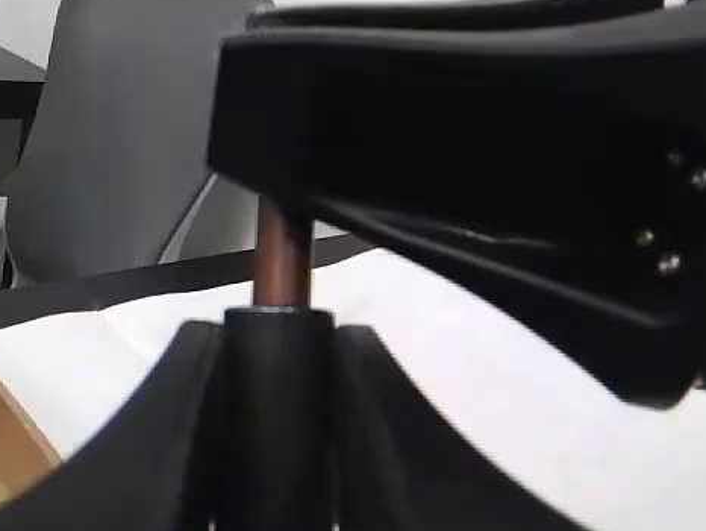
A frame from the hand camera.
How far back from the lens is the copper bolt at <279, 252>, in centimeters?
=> 11.6
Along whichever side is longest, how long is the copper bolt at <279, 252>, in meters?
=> 0.014
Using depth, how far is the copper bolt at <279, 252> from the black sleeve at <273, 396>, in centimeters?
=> 2.2
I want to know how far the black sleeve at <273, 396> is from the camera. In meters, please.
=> 0.106
